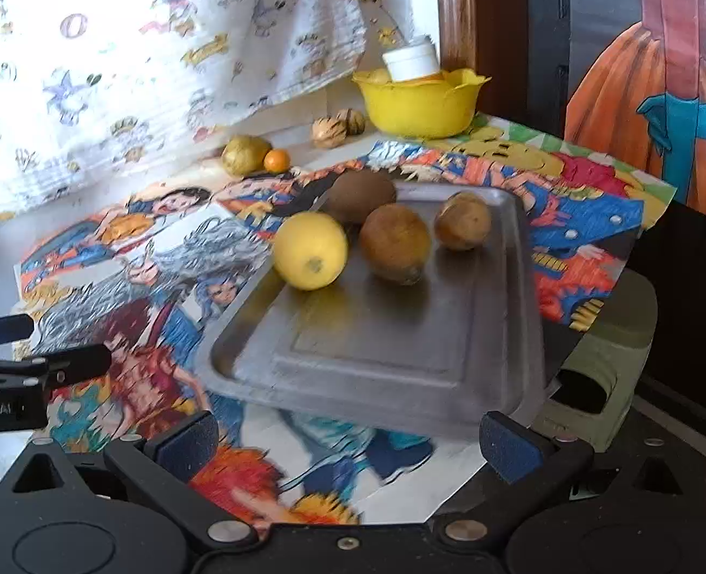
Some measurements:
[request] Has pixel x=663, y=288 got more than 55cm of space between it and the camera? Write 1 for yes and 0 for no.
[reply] 1
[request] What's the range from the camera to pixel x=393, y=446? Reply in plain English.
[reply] It's 18.5cm away.
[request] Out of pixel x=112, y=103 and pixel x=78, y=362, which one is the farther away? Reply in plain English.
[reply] Pixel x=112, y=103 is more distant.
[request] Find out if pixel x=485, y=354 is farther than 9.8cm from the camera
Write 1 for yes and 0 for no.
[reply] 1
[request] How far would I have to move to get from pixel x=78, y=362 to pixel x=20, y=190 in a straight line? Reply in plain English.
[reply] That's roughly 35.3cm.
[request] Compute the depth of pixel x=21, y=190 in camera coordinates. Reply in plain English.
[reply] It's about 34.9cm away.
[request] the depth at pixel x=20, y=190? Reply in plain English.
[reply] Pixel x=20, y=190 sits about 34.7cm away.
